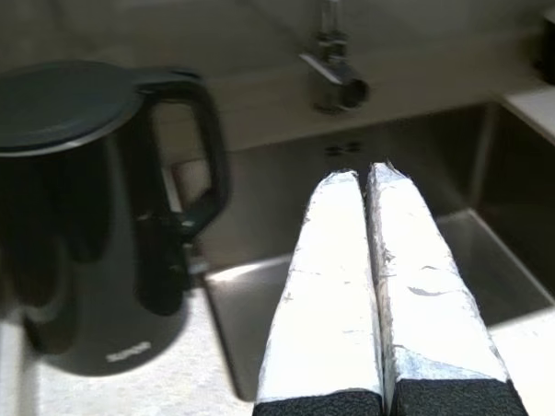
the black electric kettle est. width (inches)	7.3
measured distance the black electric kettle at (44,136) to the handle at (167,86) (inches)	3.9
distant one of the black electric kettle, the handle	handle
